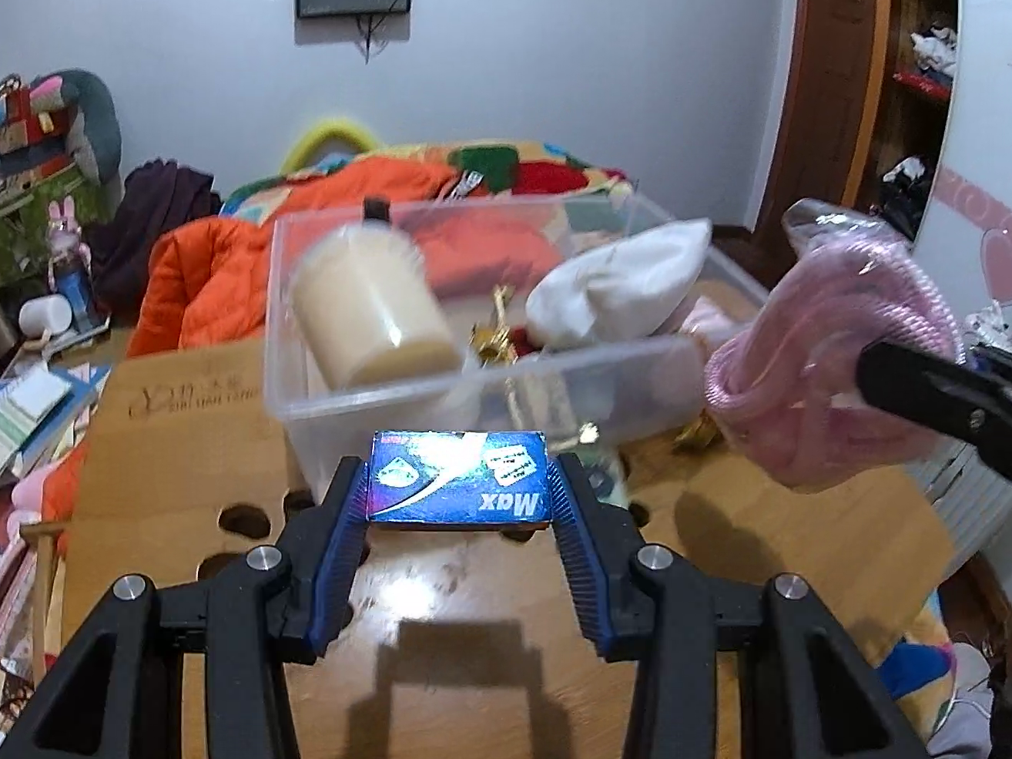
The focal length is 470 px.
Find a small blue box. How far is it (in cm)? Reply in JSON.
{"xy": [458, 478], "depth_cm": 11.9}
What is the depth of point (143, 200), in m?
0.791
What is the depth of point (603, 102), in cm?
176.0
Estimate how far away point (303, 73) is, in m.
1.443
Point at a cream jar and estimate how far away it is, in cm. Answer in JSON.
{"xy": [370, 320], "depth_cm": 16.9}
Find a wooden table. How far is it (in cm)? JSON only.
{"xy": [462, 621], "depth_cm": 16.4}
